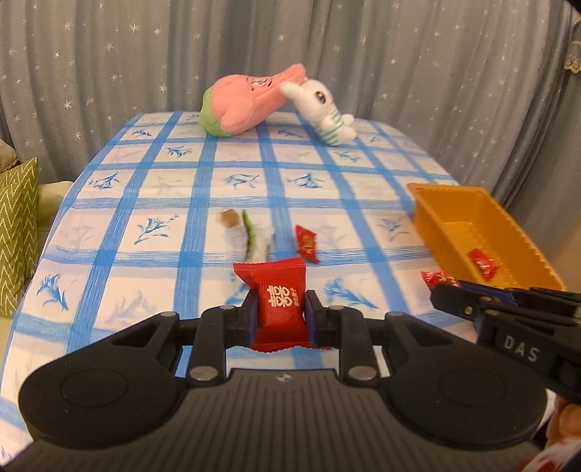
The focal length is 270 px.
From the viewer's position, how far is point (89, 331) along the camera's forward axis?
210 millimetres

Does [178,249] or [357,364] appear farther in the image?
[178,249]

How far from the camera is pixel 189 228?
1.114 feet

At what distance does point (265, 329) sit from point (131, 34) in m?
0.81

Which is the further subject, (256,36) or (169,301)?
(256,36)

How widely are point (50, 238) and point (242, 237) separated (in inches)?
11.24

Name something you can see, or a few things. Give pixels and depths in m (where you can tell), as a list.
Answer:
- green-edged wrapper [250,236]: 0.309 m
- checked tablecloth [151,203]: 0.366 m
- small brown sweet [228,218]: 0.350 m
- flat red packet [277,303]: 0.135 m
- orange tray [432,214]: 0.323 m
- red twist-wrapped candy [437,278]

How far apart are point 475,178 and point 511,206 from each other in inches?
14.04

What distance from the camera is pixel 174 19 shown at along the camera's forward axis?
1.710 ft

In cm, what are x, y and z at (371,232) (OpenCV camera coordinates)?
(12.7, 0.3, 38.0)

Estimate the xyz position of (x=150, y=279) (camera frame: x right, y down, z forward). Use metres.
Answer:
(-0.147, 0.055, 0.273)

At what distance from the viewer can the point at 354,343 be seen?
0.247ft

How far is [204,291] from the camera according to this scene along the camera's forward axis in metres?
0.27

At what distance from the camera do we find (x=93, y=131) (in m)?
0.68

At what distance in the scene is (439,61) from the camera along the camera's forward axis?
0.67 m

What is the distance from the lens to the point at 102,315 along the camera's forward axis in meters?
0.23

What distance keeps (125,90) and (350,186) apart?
692 millimetres

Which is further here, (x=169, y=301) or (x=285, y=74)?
(x=285, y=74)
